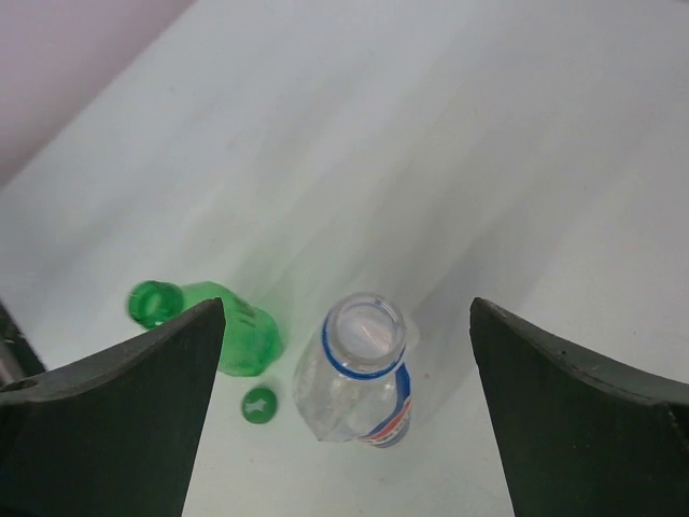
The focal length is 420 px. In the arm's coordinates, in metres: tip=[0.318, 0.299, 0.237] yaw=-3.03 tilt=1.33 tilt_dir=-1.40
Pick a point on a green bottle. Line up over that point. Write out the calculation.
Green bottle: at (252, 345)
Spot straight below the gripper: (379, 351)
Offset right in the picture ≈ -0.114 m
Offset up in the picture ≈ 0.031 m
Picture right, in the arm's axes = (cos(yaw), sin(yaw)) = (cos(-3.03), sin(-3.03)) = (-0.994, -0.111)
Picture up, in the arm's axes = (-sin(yaw), cos(yaw)) = (0.111, -0.994)
Move = offset right * picture right + offset up * picture up = -0.114 * (-0.994, -0.111) + 0.031 * (0.111, -0.994) = (0.117, -0.018) m
Target = tip + move = (0.318, 0.299) + (0.117, -0.018) = (0.435, 0.281) m
Distance to move = sqrt(0.117^2 + (-0.018)^2) = 0.118 m
Already lined up (within 0.02 m)? 0.118 >= 0.02, so no
